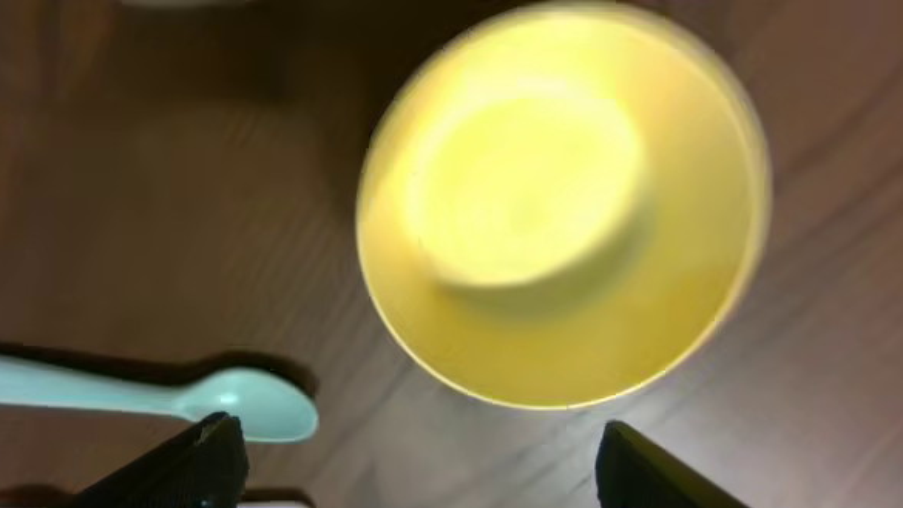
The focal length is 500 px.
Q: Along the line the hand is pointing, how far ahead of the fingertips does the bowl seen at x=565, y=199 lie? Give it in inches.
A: 4.2
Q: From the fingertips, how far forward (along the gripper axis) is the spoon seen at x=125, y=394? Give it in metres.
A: 0.090
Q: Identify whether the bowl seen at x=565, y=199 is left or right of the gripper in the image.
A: right
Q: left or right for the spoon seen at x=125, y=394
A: left
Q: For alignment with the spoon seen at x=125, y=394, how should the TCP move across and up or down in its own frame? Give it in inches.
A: 4.6 left; 2.2 down
